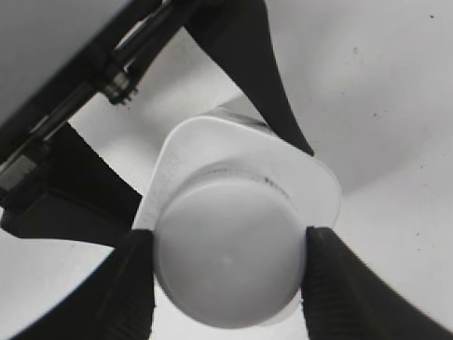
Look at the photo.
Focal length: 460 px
What distance is the cap from the robot's fingertips? 0.7 centimetres
